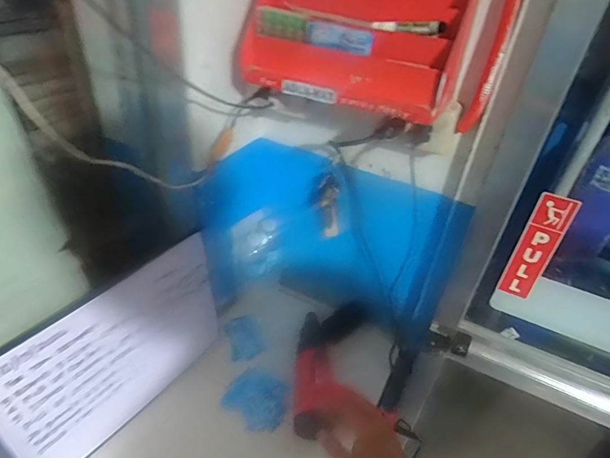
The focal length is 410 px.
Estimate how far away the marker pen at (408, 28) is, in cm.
53.9
